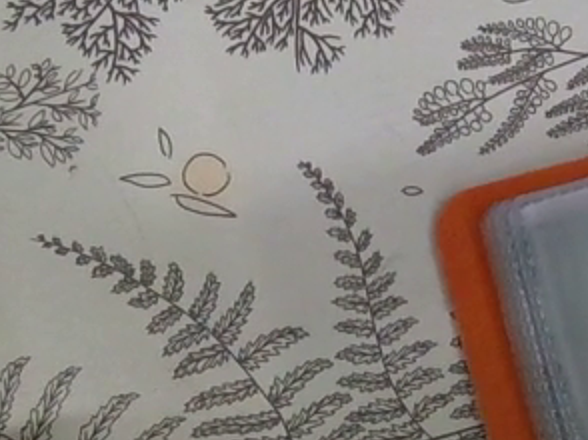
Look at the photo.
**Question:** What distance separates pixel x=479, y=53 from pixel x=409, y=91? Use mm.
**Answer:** 14 mm

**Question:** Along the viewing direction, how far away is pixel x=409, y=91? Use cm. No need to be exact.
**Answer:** 13 cm

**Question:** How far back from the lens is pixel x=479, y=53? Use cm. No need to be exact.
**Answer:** 13 cm

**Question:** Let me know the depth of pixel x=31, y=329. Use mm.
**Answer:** 125 mm

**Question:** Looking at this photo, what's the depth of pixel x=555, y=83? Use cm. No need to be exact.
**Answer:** 13 cm

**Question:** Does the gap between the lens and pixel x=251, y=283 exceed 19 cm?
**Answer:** no

